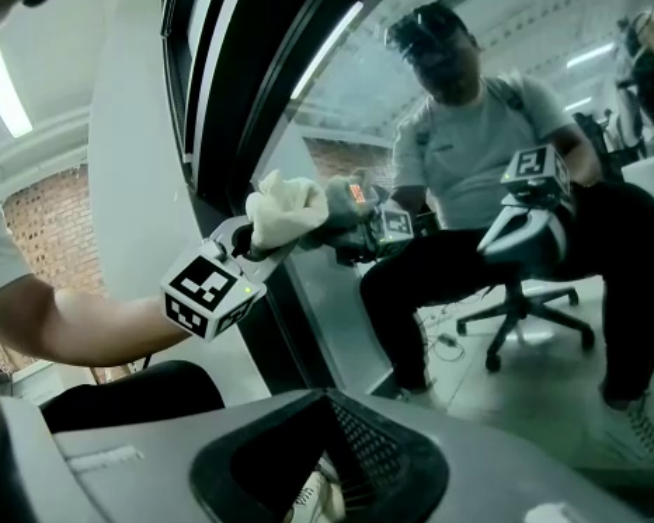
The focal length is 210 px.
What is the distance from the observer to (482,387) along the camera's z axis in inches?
21.46

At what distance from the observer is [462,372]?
65.7cm

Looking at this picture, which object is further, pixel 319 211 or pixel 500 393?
pixel 500 393

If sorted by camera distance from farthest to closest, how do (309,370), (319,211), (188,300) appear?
1. (309,370)
2. (319,211)
3. (188,300)

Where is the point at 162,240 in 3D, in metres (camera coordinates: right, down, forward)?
(-0.446, -0.066, 0.490)

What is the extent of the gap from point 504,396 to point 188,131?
1.123 m

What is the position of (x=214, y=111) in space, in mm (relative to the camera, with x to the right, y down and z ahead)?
(-193, -265, 305)

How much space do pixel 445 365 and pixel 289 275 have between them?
28.34 inches

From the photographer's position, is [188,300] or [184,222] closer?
[188,300]

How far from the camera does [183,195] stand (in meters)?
0.541

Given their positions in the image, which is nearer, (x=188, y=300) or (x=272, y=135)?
(x=188, y=300)

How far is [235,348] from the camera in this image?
1.729ft

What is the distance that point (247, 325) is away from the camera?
556 mm

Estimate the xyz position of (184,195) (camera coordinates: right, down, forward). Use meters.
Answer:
(-0.414, -0.200, 0.543)

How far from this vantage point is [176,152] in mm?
547

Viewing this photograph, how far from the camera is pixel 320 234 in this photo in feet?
1.291

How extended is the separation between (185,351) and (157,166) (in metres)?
0.545

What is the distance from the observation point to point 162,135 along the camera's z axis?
1.743 ft

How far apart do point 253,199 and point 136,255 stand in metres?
0.472

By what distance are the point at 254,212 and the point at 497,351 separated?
970 mm

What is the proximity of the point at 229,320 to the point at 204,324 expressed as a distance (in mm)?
32

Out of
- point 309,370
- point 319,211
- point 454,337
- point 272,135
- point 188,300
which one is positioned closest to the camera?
point 188,300

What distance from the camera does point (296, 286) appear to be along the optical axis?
2.107 ft
